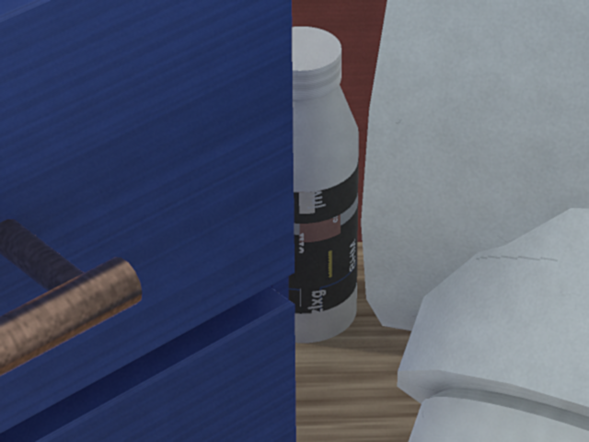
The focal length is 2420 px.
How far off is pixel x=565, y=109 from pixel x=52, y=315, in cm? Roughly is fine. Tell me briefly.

approx 12 centimeters

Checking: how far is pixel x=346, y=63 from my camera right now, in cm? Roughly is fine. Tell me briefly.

Roughly 133 centimeters.

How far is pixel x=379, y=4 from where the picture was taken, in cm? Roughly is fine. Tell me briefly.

Looks like 131 centimeters.

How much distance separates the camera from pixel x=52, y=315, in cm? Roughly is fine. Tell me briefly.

Approximately 50 centimeters.

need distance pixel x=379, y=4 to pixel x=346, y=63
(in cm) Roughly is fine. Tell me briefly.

Around 4 centimeters, point to point.

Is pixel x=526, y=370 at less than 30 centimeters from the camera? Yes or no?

No.

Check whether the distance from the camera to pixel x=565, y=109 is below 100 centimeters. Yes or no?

Yes.

